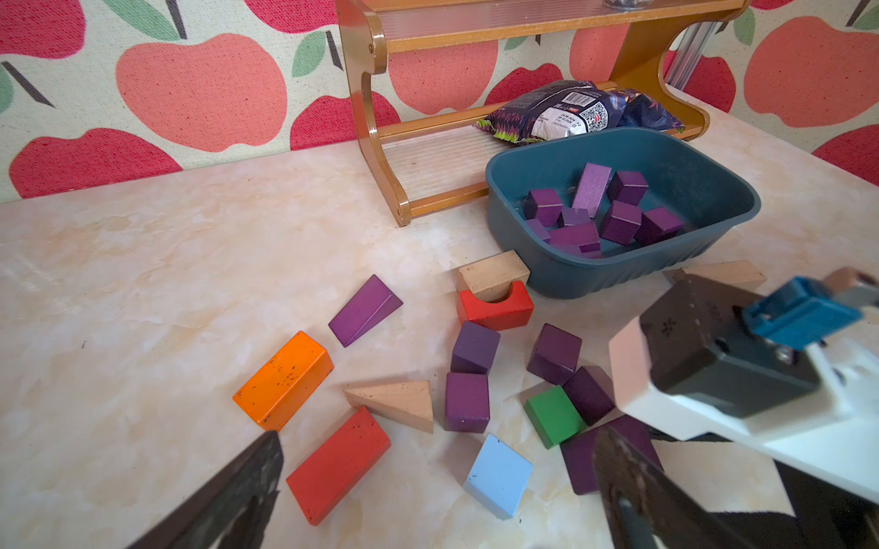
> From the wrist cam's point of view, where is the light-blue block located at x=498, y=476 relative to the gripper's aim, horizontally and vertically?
right by 1.5 inches, down by 3.7 inches
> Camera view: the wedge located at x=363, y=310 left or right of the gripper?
left
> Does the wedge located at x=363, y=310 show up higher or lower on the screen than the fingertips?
higher
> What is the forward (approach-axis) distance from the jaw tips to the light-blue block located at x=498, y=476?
1.8 inches
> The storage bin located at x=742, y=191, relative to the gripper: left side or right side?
right
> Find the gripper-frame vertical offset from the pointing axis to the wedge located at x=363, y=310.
down by 2.5 inches
